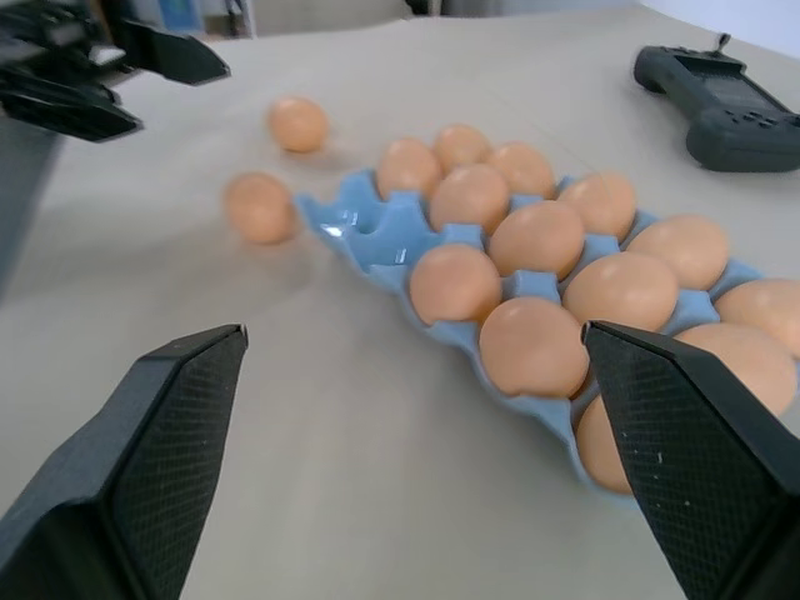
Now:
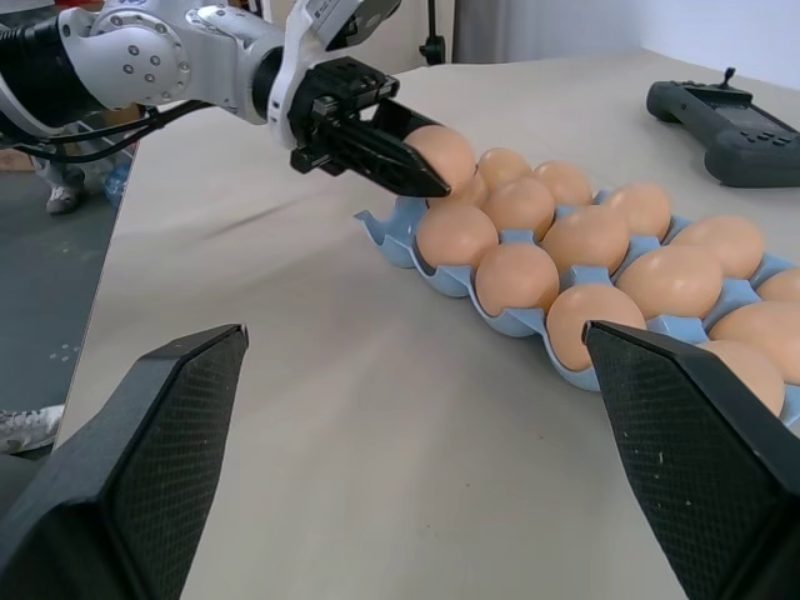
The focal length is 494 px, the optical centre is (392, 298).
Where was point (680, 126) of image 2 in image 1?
[666, 98]
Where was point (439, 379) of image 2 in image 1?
[365, 393]
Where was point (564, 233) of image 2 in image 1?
[513, 232]
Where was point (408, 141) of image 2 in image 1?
moved
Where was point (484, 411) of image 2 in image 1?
[408, 434]
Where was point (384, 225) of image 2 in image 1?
[325, 211]
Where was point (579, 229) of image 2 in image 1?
[529, 228]
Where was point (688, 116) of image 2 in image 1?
[674, 88]
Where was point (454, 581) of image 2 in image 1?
out of view
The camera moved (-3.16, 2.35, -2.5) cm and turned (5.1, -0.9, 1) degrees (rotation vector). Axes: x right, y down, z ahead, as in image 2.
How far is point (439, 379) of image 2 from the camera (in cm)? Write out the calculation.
Match in image 1: (365, 393)
Lens distortion: small
Corrected for the turn = (365, 393) rotated by (-5.1, 0.9, -1) degrees = (374, 440)
Parallax in x = 374 − 439 = -65 px
Pixels from centre = 374 − 392 = -18 px
Depth = (focal length × move right − pixels from centre × move ahead) ÷ parallax = (494 × (-3.16) − (-18) × (-2.5)) ÷ (-65) = (-1561.04 − 45) ÷ (-65) = -1606.04 ÷ (-65) = 24.7 cm
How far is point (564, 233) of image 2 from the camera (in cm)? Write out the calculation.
Match in image 1: (513, 232)
Lens distortion: small
Corrected for the turn = (513, 232) rotated by (-5.1, 0.9, -1) degrees = (519, 274)
Parallax in x = 519 − 564 = -45 px
Pixels from centre = 519 − 392 = 127 px
Depth = (focal length × move right − pixels from centre × move ahead) ÷ parallax = (494 × (-3.16) − 127 × (-2.5)) ÷ (-45) = (-1561.04 − (-317.5)) ÷ (-45) = -1243.54 ÷ (-45) = 27.6 cm
